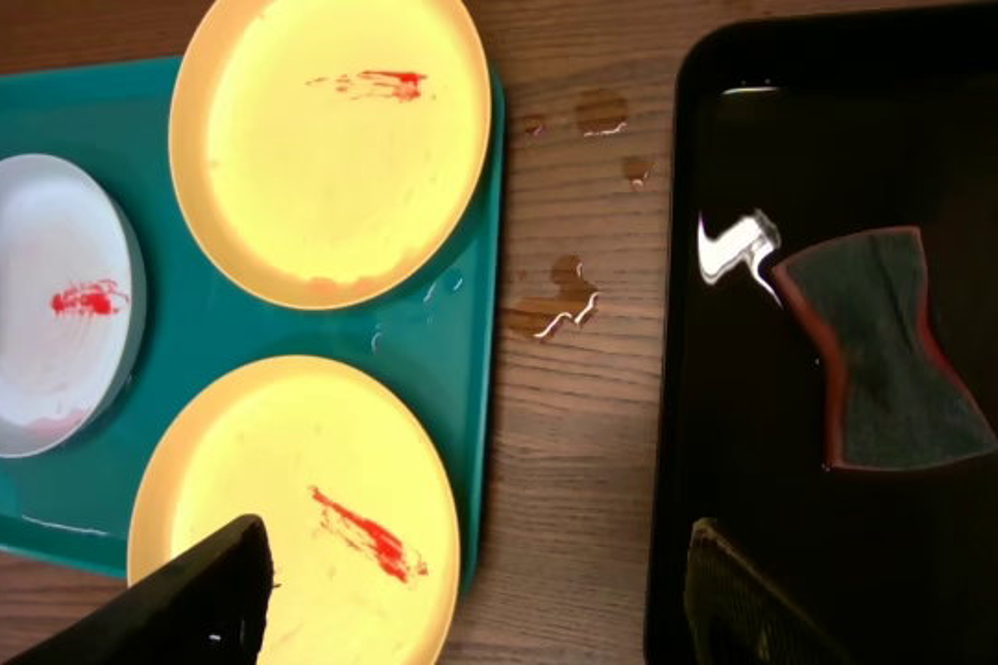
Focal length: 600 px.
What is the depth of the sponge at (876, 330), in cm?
22.1
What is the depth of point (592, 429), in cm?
27.9
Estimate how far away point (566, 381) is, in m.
0.284
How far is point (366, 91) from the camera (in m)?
0.309
